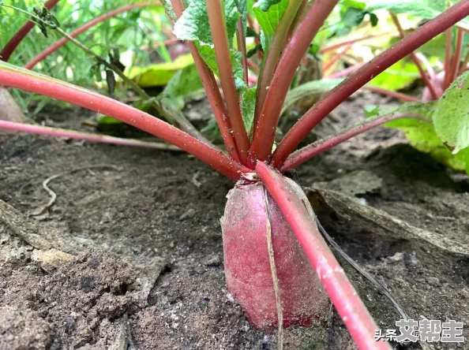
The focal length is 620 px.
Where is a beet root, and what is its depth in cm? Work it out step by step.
Pixel: (257, 262)
Edges: (234, 188), (298, 324)
Apparent span = √((298 − 234)² + (324 − 188)²) = 150 px
Physical span ≈ 10.9 cm
Distance = focal length × physical span ÷ apparent span = 620 × 10.9 ÷ 150 = 45.1 cm
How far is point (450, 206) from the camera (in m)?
0.605
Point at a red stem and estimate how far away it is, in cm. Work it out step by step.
Pixel: (339, 139)
Edges: (283, 165), (418, 115)
Apparent span = √((418 − 283)² + (165 − 115)²) = 144 px
Physical span ≈ 11.4 cm
Distance = focal length × physical span ÷ apparent span = 620 × 11.4 ÷ 144 = 49.1 cm
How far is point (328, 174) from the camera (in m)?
0.708
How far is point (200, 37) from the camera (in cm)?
43.6
